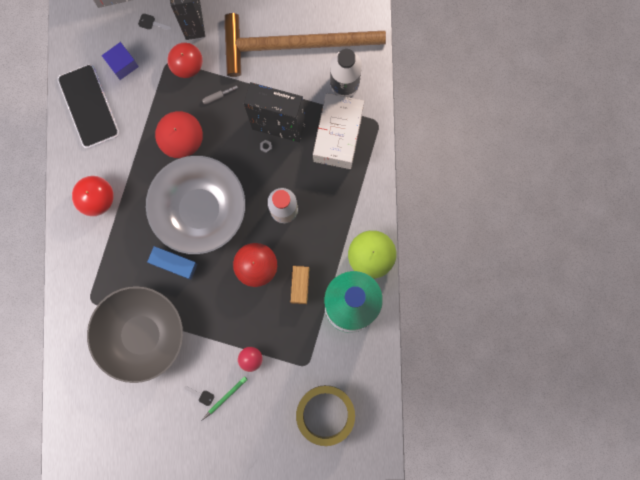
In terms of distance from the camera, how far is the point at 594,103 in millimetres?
2699

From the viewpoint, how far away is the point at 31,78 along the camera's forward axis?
2.719 metres

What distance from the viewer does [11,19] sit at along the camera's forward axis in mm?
2740

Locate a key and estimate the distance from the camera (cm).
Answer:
(150, 22), 175.7 cm

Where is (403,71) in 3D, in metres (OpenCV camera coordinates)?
(0.234, -0.472, 2.714)

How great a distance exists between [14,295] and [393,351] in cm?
136.0

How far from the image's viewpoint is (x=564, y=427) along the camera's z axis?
2594 millimetres

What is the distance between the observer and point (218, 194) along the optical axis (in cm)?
171.6

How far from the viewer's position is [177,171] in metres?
1.696

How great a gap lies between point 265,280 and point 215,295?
107 millimetres

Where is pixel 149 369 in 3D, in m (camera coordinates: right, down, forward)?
(-0.293, 0.222, 1.663)

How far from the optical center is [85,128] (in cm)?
172.9

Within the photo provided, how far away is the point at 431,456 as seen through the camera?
2587 millimetres

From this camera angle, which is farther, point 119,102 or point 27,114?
point 27,114

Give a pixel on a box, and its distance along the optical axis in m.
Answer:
(275, 111), 1.552 m

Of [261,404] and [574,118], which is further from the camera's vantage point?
[574,118]

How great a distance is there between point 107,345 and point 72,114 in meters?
0.418

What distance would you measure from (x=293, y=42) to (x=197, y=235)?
38.4 cm
